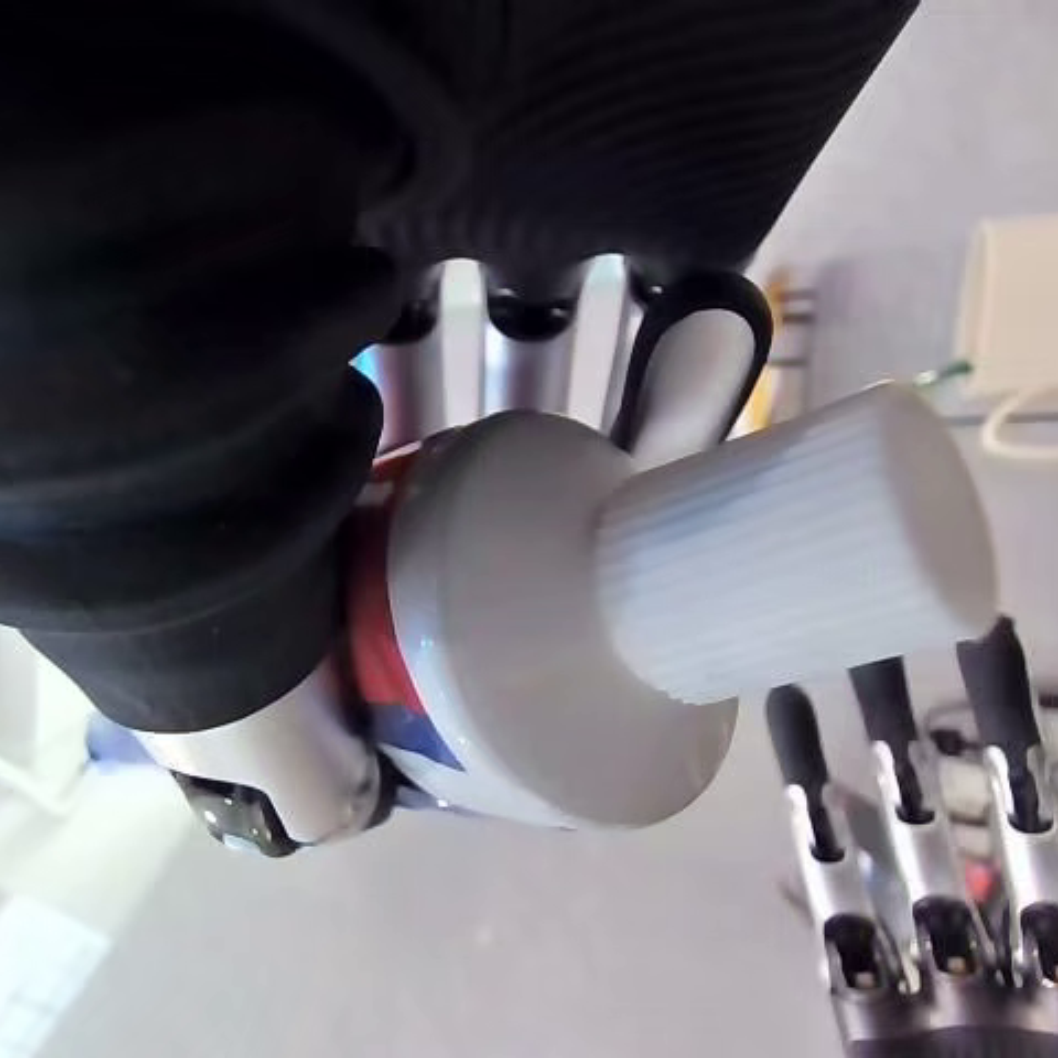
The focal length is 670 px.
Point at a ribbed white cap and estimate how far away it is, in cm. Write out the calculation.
Location: (794, 541)
Endpoints: (609, 629), (976, 491)
Span in the image = sqrt((976 - 609)^2 + (629 - 491)^2) = 392 px
Real span ≈ 4.1 cm
Depth = focal length * real span / span in the image = 670 * 4.1 / 392 = 7.0 cm
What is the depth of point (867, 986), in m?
0.170
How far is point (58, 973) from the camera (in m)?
1.331
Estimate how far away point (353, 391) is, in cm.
6.8
